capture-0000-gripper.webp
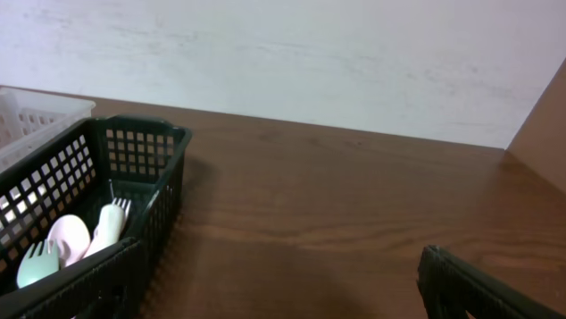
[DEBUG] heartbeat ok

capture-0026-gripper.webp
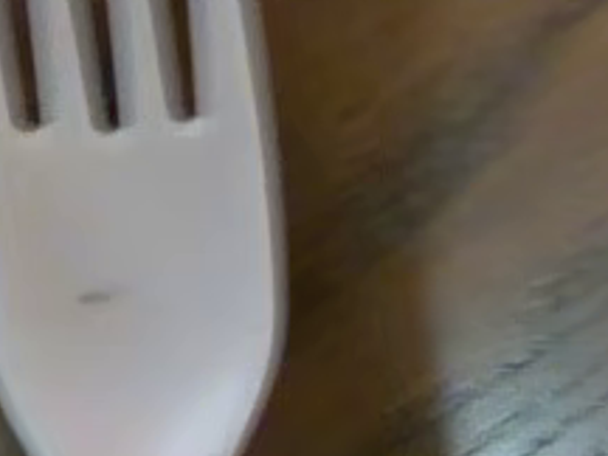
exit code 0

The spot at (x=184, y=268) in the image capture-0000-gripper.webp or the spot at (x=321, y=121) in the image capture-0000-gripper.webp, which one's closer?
The spot at (x=184, y=268) in the image capture-0000-gripper.webp
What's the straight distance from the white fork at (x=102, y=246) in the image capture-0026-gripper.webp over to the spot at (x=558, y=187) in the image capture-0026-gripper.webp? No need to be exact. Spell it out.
Four centimetres
